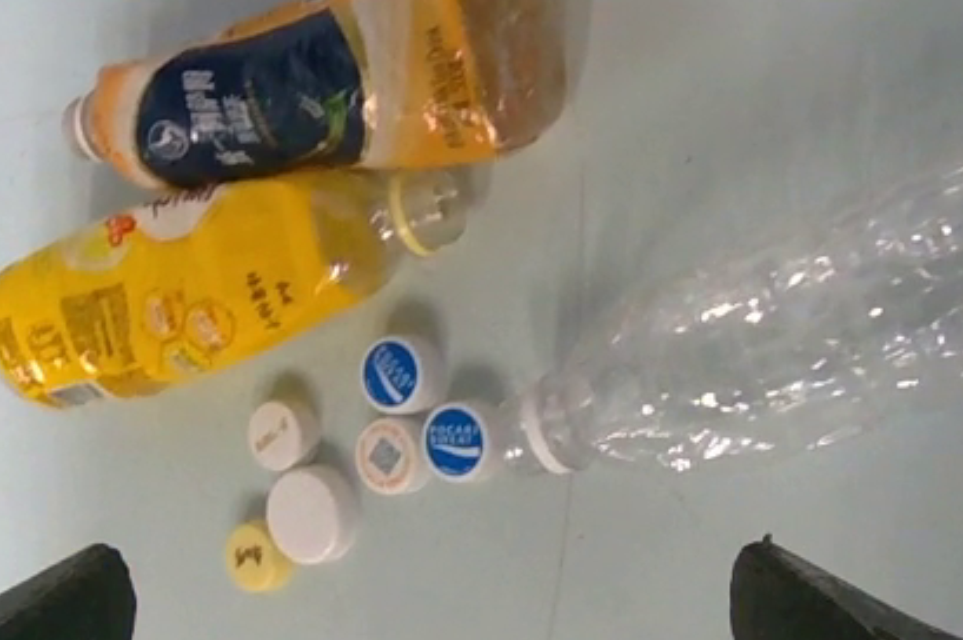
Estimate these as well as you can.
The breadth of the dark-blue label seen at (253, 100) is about 0.049 m.
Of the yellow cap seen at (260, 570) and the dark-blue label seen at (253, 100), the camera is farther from the yellow cap.
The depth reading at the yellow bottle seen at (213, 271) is 0.387 m.
